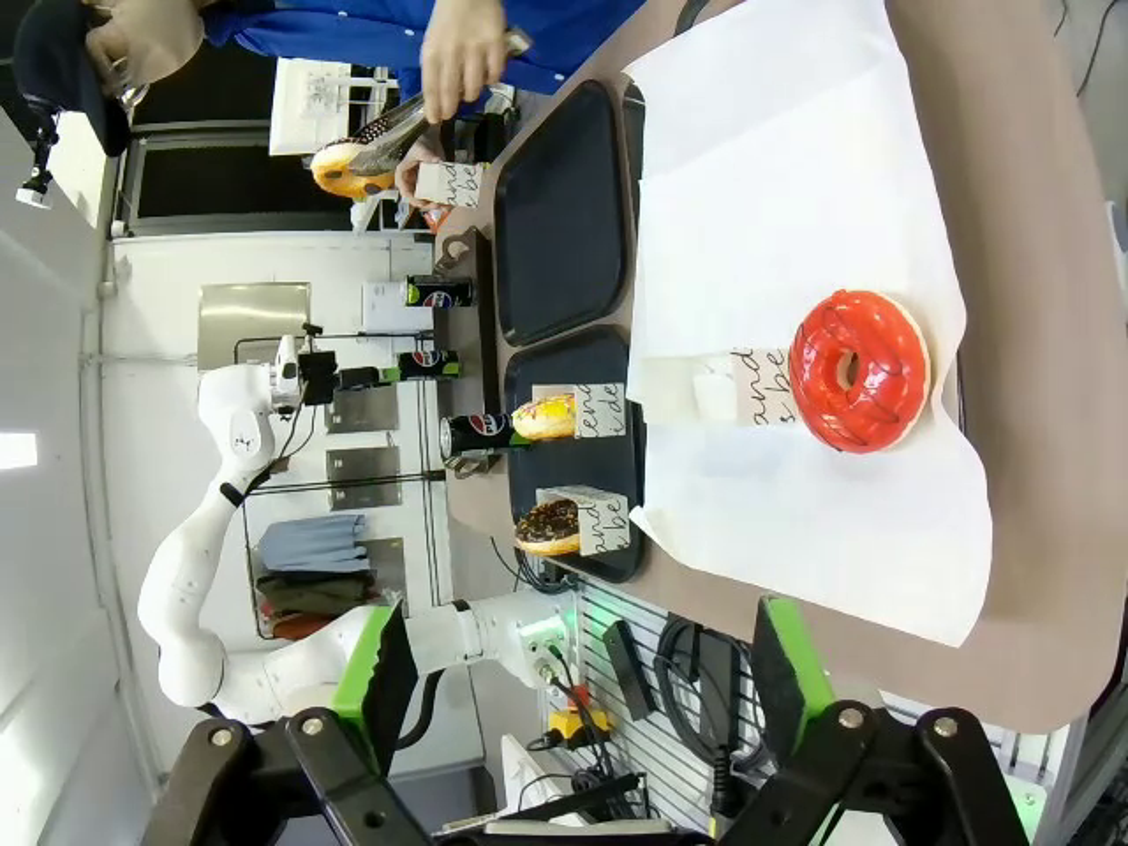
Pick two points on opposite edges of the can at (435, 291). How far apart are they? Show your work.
True size ≈ 11.5 cm
Opposite edges: (404, 291), (474, 291)
Size in the image = 474 - 404 = 70 px
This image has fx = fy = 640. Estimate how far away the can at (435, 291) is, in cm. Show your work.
Distance from the camera = focal length · true size / size in the image = 640 · 11.5 / 70 = 105.1 cm
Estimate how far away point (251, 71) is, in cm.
424.1
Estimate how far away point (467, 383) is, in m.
1.090
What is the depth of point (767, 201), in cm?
41.1
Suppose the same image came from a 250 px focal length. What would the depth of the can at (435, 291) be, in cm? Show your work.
Distance from the camera = focal length · true size / size in the image = 250 · 11.5 / 70 = 41.1 cm
